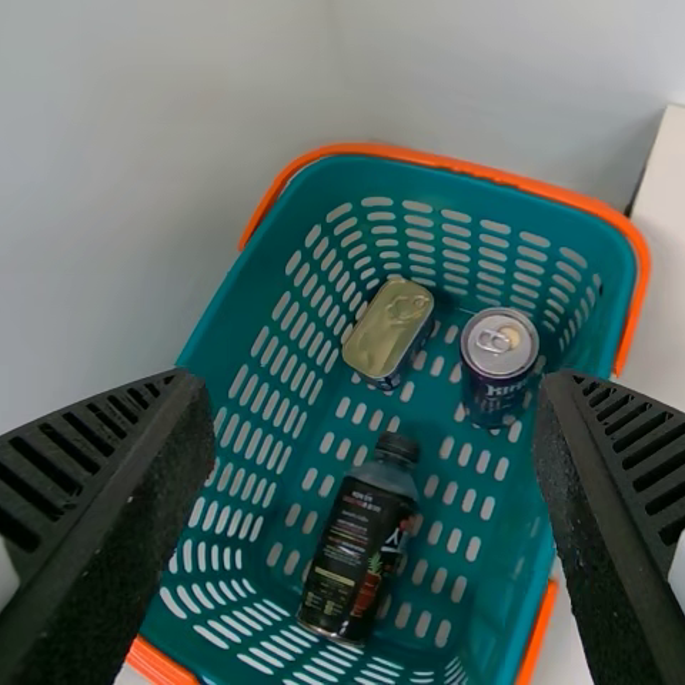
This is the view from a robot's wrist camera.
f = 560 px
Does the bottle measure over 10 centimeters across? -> no
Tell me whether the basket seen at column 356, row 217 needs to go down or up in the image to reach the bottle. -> down
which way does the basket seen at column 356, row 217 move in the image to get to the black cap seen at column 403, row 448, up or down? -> down
